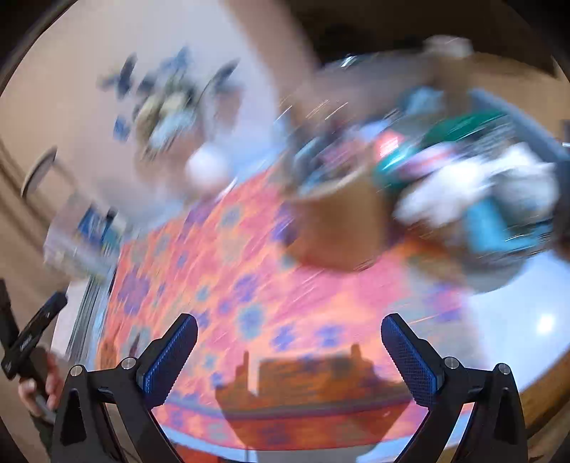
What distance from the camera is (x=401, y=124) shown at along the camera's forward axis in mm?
257

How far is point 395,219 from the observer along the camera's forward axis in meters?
0.249

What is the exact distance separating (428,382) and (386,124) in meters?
0.502

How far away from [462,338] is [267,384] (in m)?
0.205

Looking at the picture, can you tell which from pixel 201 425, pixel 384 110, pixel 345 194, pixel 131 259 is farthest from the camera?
pixel 131 259

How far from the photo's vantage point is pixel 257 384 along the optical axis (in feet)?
0.695

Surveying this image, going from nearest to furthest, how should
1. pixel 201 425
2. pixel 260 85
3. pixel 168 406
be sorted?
pixel 201 425
pixel 168 406
pixel 260 85

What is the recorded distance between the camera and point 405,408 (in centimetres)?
13.6

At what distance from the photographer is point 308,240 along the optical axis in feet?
0.718

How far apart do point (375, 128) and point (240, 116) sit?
1.013 ft

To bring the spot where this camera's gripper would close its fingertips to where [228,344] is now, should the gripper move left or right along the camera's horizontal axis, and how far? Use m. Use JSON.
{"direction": "left", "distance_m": 0.076}

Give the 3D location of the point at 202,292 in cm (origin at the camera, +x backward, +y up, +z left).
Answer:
(-33.0, -6.4, 13.6)

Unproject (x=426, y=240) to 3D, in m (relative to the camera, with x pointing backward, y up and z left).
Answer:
(-0.215, 0.014, -0.160)

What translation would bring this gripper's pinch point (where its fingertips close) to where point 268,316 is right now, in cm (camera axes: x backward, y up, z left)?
(-12.6, -4.0, 2.3)

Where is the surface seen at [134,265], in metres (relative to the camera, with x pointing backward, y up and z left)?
(-0.514, -0.035, 0.435)

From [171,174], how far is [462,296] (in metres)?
0.681

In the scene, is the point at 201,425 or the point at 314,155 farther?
the point at 201,425

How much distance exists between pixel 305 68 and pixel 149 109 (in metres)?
0.337

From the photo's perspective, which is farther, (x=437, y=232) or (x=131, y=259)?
(x=131, y=259)

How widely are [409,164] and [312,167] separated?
0.339ft

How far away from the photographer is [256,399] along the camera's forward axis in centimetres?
20.1

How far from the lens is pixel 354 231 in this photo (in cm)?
18.9

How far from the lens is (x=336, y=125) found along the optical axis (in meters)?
0.160

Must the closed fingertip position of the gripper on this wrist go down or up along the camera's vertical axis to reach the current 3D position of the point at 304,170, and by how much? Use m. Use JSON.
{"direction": "up", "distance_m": 0.105}

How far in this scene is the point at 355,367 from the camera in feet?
0.594

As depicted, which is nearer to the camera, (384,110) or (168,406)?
(168,406)

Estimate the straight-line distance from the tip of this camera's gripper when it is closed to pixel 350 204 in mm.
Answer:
95
